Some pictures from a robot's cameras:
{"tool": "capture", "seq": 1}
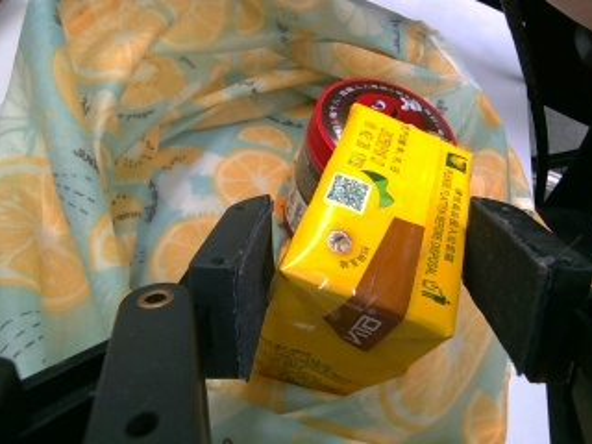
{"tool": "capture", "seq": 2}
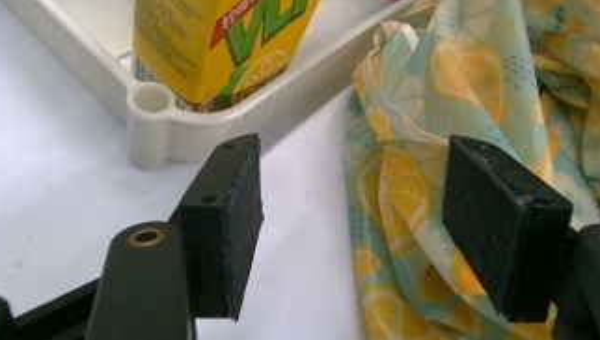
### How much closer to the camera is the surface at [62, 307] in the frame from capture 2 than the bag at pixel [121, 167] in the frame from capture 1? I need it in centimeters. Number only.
11.7

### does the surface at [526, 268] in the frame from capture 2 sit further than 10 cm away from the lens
no

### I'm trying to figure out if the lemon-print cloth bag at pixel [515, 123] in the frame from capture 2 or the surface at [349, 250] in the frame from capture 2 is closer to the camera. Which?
lemon-print cloth bag at pixel [515, 123] in the frame from capture 2

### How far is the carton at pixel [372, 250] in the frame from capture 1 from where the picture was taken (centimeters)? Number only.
9.0

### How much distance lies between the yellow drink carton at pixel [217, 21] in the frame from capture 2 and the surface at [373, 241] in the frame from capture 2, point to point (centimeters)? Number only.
11.3

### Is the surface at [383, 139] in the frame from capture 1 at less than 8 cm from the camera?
no

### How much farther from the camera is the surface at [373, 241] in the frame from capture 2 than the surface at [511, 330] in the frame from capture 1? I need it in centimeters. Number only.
10.5

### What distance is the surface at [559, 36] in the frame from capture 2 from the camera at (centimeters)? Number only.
27.9

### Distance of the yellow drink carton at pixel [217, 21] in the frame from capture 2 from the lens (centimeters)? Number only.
13.1

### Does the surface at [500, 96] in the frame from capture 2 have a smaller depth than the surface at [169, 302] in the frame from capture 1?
no

